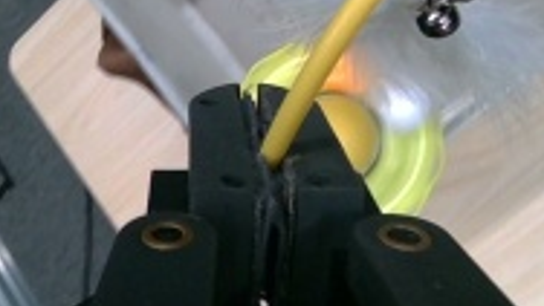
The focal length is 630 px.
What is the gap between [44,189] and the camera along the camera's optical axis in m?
1.324

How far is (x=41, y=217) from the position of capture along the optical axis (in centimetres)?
133.4

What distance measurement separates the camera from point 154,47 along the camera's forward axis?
39.3cm

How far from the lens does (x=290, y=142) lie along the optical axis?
0.101 metres

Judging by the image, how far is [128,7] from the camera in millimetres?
410

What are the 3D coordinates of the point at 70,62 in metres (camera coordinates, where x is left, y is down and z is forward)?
(0.197, -0.089, 0.591)

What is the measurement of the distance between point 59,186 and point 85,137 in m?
0.778

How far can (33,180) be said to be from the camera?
1.332 metres

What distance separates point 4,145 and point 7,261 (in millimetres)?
260

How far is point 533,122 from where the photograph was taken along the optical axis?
0.496 m

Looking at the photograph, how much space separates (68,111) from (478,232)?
0.381m

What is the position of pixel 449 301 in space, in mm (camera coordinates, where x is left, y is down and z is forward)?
(-17, 15, 66)

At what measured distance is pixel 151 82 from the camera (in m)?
0.402

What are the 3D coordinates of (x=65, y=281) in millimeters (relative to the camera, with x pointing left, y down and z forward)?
(448, 278, 1332)

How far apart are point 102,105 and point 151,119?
2.11 inches

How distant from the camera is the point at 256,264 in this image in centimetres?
9.0
